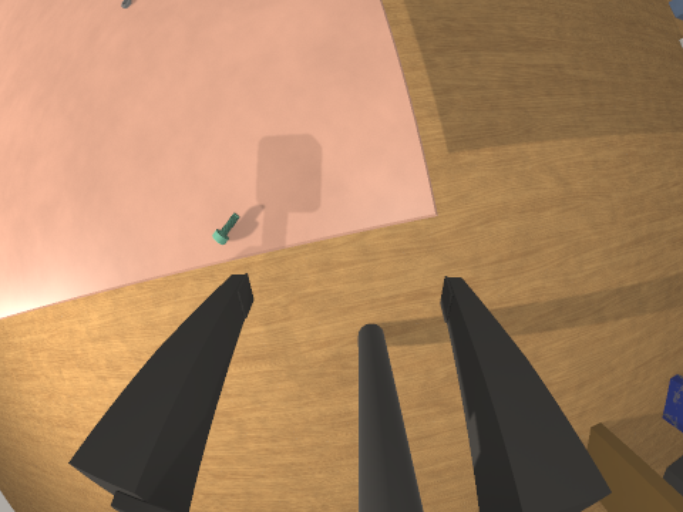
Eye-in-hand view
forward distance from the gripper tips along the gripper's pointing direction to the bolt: 0.068 m
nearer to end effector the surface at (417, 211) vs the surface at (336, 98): the surface at (417, 211)
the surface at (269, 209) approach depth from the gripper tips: 0.082 m
